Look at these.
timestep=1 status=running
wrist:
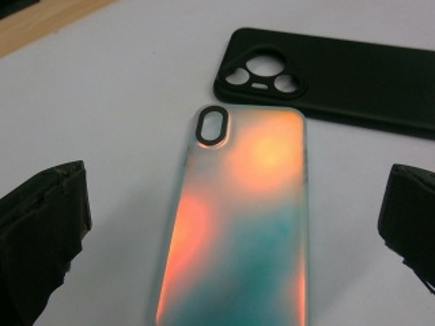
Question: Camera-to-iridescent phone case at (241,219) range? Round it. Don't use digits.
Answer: Sixteen centimetres.

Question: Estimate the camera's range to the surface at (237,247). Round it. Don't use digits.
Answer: Fifteen centimetres.

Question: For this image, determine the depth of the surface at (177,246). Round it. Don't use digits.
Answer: Sixteen centimetres.

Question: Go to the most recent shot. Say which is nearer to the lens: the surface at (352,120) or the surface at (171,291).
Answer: The surface at (171,291).

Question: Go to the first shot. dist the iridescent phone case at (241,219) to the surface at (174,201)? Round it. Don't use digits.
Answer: Four centimetres.

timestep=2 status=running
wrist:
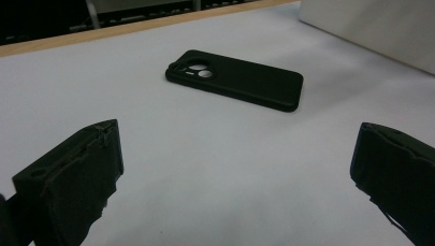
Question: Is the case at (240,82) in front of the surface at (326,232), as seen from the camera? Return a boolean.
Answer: False

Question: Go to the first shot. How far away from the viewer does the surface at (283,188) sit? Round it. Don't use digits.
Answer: Seventeen centimetres.

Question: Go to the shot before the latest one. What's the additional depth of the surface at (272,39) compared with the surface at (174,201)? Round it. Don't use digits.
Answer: Five centimetres.

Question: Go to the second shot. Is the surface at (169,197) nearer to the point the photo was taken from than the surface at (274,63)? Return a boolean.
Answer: True

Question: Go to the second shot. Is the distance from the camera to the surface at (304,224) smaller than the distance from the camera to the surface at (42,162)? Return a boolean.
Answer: False

